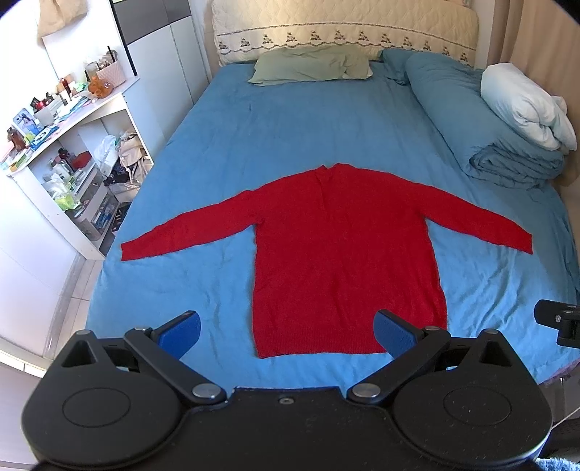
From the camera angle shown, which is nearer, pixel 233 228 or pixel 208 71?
pixel 233 228

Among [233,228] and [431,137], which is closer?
[233,228]

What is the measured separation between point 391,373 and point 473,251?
0.702 m

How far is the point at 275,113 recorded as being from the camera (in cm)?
104.0

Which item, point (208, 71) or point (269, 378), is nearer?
point (269, 378)

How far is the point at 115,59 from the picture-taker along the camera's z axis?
2.655 ft

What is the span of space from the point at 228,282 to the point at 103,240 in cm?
104.3

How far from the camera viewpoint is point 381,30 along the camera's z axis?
119.0 centimetres

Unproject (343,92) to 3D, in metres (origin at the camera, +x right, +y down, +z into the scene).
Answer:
(0.265, -0.758, 1.118)

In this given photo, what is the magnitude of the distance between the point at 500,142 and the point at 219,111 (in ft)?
3.800

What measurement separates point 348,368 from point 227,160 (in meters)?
0.746

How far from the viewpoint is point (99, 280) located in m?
0.633

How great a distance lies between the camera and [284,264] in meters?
0.629

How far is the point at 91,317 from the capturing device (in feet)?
1.879

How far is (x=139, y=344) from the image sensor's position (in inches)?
3.07

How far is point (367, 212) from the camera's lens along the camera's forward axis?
689 millimetres

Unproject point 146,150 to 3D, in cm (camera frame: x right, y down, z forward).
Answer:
(-66.8, -47.0, 108.0)

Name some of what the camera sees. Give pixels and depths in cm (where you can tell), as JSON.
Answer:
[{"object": "rolled blue duvet", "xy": [471, 120], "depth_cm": 68.8}, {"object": "white pillow", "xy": [525, 105]}, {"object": "blue sheet", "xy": [290, 120], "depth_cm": 99.6}, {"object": "flat green pillow", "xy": [311, 65], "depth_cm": 119.7}, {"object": "blue bedsheet", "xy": [290, 144], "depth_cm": 89.5}, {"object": "cream quilted headboard", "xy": [344, 28], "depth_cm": 124.1}]
